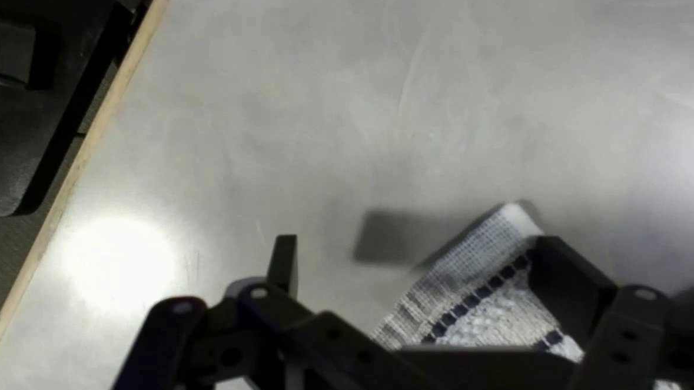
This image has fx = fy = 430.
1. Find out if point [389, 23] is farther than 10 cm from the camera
yes
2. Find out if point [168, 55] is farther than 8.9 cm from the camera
yes
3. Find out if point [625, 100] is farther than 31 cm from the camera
no
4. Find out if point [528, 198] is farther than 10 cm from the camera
yes
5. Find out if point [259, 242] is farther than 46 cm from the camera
no
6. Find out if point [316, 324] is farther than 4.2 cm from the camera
yes
